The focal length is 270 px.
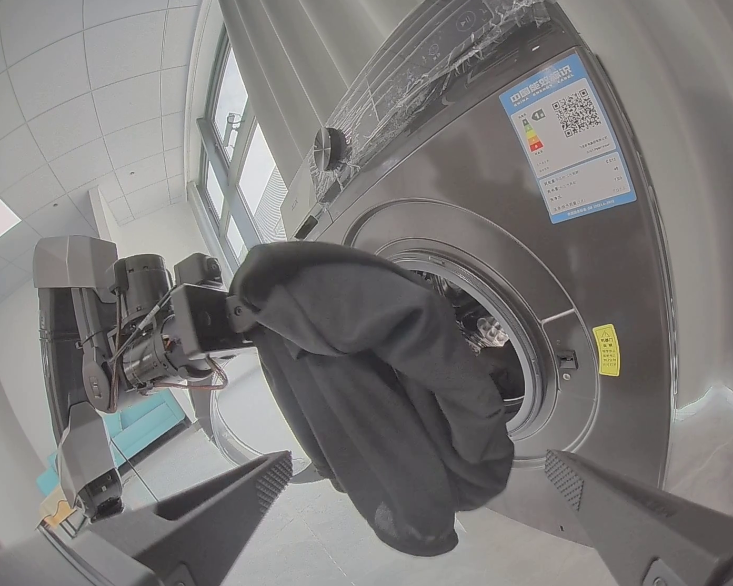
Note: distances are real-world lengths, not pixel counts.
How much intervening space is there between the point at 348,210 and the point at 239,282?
261mm

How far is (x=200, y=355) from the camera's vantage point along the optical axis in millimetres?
171

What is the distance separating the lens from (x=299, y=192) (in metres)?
0.479

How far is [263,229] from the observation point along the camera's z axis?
2.629 m

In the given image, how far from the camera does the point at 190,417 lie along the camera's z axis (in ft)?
8.937

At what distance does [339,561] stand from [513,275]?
0.816 m

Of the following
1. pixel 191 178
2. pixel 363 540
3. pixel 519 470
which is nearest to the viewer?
pixel 519 470

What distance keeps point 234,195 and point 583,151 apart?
3035mm

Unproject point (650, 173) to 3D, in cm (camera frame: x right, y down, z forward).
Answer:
(18.4, -8.8, 11.5)

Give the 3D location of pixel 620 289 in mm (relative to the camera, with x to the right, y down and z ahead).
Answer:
(188, -7, 151)

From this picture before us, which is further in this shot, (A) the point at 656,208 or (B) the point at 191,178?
(B) the point at 191,178

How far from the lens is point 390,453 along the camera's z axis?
170mm

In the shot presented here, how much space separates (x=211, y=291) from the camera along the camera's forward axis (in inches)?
7.83

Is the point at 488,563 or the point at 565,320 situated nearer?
the point at 565,320

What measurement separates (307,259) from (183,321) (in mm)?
103

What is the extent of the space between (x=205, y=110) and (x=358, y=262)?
340.5 centimetres

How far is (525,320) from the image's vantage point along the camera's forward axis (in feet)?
0.804

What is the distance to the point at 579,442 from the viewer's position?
8.96 inches

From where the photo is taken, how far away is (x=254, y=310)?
0.151 m

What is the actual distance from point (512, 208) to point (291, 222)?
448 mm

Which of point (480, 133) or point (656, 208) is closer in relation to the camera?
point (656, 208)

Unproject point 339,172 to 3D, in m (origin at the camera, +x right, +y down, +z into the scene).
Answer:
(-0.038, -0.157, 0.347)

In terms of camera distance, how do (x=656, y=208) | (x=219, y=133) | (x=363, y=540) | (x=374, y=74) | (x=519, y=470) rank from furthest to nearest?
(x=219, y=133)
(x=363, y=540)
(x=519, y=470)
(x=374, y=74)
(x=656, y=208)
